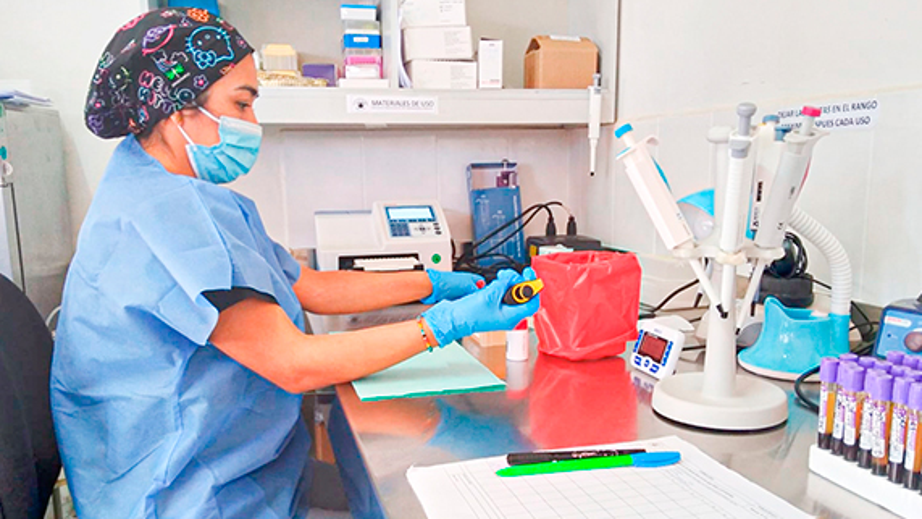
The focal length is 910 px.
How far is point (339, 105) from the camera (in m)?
1.63
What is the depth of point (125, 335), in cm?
101.9
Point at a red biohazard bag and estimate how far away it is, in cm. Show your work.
Pixel: (586, 303)
Edges: (561, 356), (612, 253)
Apparent span = sqrt((612 - 561)^2 + (356 - 253)^2) = 115 px
Physical span ≈ 14.9 cm
Distance from the camera = focal length * physical span / apparent span = 910 * 14.9 / 115 = 117.9 cm
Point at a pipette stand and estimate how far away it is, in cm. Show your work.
Pixel: (725, 253)
Edges: (732, 430), (738, 107)
Apparent span = sqrt((738 - 732)^2 + (430 - 107)^2) = 323 px
Physical span ≈ 34.7 cm
Distance from the camera = focal length * physical span / apparent span = 910 * 34.7 / 323 = 97.8 cm
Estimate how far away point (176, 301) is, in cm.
98.8
